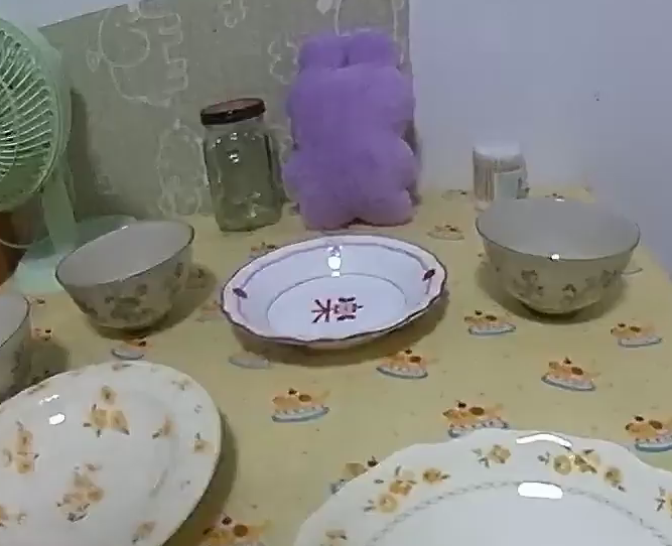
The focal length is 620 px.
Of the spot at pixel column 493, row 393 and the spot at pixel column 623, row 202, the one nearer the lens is the spot at pixel column 493, row 393.
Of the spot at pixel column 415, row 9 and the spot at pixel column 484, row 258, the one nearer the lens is the spot at pixel column 484, row 258.
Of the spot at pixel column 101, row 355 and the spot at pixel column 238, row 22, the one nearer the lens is the spot at pixel column 101, row 355.
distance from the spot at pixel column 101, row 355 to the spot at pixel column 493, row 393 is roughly 32.4 centimetres
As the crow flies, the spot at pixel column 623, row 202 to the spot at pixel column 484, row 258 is 31.5 centimetres.
